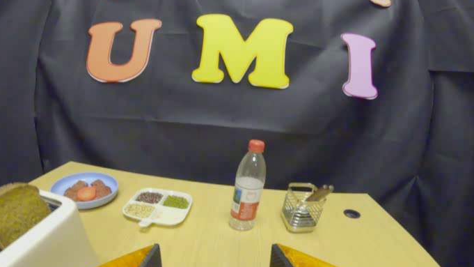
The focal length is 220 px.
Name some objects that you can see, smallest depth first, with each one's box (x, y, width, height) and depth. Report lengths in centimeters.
1. plastic bottle: [229, 139, 38, 92]; 45.0 cm
2. metal wire basket: [281, 183, 45, 50]; 48.1 cm
3. white divided tray: [123, 188, 70, 39]; 48.9 cm
4. orange letter: [86, 19, 75, 63]; 71.6 cm
5. yellow letter: [192, 14, 101, 75]; 72.0 cm

